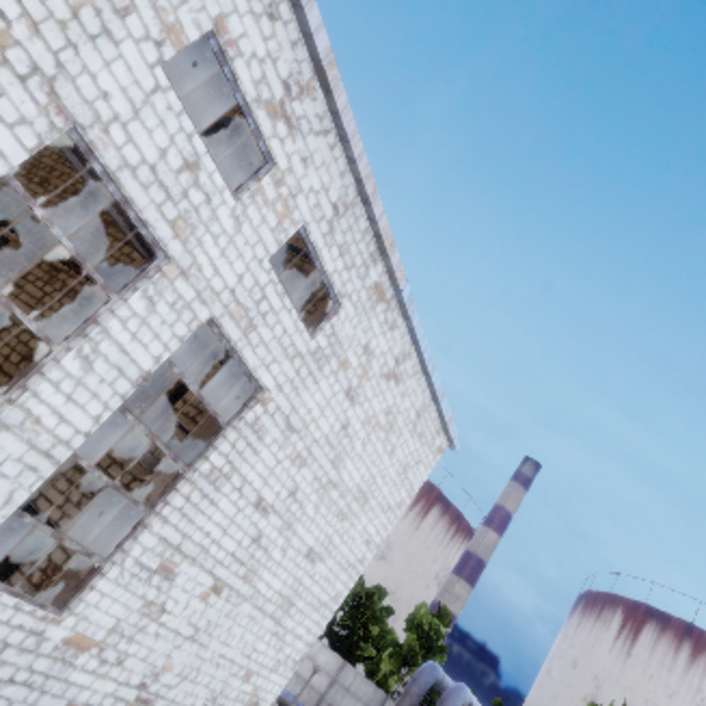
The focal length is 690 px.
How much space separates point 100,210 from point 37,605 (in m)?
12.0

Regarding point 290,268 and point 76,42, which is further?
point 290,268

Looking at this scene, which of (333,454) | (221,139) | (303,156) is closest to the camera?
(303,156)

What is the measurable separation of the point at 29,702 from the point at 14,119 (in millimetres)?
10518

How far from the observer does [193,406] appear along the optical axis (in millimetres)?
17134

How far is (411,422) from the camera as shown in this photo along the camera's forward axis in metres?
22.1

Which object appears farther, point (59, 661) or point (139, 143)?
point (59, 661)

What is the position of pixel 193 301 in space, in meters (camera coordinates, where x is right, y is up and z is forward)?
(-2.71, 1.05, 12.93)

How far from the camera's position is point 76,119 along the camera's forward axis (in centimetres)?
977

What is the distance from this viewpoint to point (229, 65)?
435 inches

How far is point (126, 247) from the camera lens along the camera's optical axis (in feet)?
68.1

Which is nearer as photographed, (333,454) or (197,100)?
(197,100)

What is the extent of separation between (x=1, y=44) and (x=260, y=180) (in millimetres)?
4819

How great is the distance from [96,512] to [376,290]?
7505mm

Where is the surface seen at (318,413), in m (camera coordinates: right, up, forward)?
(-0.69, -1.29, 17.73)

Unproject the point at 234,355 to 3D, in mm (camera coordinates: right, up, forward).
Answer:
(-2240, 111, 14653)

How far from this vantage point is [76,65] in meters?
9.38

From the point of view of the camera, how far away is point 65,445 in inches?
489

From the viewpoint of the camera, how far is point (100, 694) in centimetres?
1617

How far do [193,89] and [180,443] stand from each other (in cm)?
796

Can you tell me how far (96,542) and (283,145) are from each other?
864 centimetres

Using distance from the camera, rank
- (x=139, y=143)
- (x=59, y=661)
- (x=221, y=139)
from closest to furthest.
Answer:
(x=139, y=143) → (x=59, y=661) → (x=221, y=139)

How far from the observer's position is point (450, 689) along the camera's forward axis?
2222 centimetres
